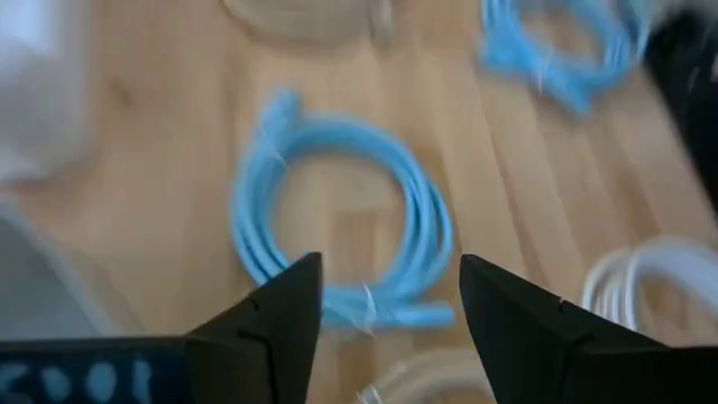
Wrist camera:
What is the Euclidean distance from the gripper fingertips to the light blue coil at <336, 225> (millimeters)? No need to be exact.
118
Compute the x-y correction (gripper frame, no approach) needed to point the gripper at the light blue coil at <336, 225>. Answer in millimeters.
left: 27, then down: 32
